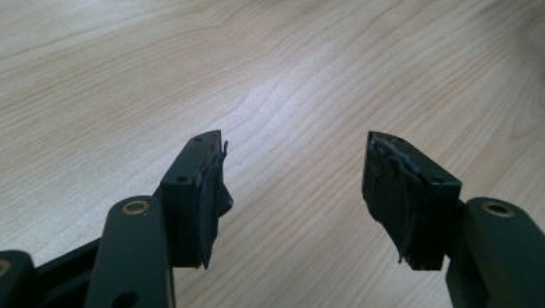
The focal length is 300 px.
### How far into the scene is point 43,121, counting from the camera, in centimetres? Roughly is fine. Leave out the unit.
14

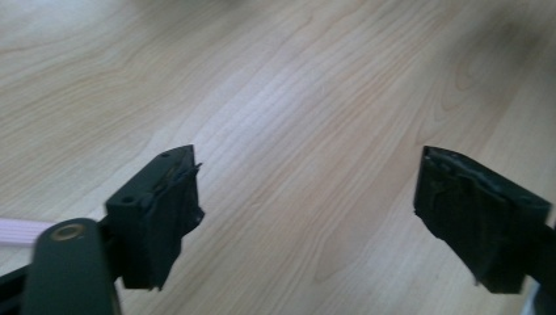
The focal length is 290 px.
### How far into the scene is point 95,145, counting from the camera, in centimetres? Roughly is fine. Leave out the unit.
16

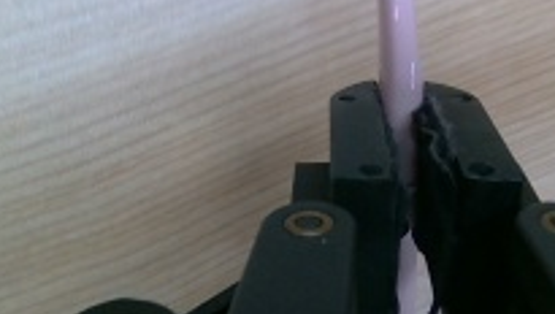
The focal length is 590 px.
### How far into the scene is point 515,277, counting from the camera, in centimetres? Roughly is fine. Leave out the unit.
7

